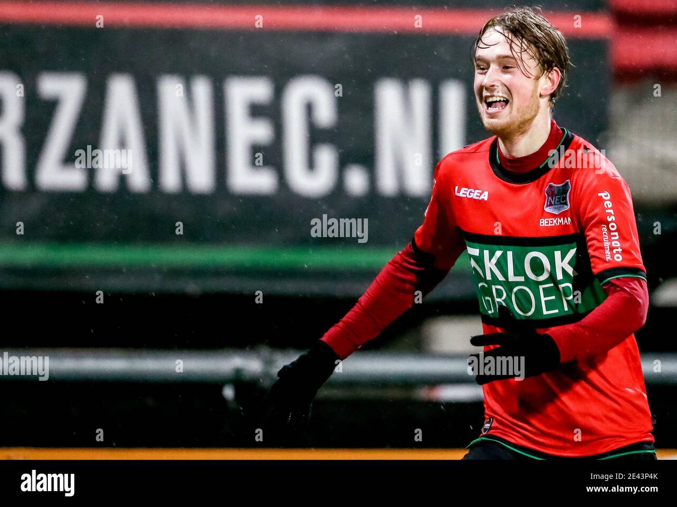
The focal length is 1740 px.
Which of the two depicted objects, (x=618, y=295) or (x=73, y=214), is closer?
(x=618, y=295)

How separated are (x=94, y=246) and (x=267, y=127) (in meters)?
1.14

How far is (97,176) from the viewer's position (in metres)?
9.38

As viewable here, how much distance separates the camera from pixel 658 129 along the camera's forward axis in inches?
369

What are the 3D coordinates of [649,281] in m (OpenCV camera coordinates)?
(1.65, 0.15, 9.26)

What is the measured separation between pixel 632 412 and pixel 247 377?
4.75 m

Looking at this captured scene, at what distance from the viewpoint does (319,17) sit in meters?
9.35

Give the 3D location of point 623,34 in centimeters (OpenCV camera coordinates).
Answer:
(153, -117, 931)

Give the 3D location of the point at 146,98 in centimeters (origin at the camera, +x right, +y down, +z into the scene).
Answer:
(-103, -84, 938)

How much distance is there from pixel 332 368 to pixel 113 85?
4402 mm

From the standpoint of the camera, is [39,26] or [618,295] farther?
[39,26]

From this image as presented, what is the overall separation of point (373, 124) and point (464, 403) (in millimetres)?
1593

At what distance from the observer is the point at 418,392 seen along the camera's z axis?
9.36 meters

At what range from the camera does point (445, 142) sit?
9.58 meters

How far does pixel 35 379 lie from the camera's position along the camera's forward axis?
930cm

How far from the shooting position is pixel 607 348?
170 inches

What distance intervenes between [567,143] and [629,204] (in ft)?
1.23

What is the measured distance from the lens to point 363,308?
17.5ft

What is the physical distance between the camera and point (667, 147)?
9.38 metres

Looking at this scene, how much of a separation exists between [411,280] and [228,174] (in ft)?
14.0

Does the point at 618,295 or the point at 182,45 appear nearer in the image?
the point at 618,295
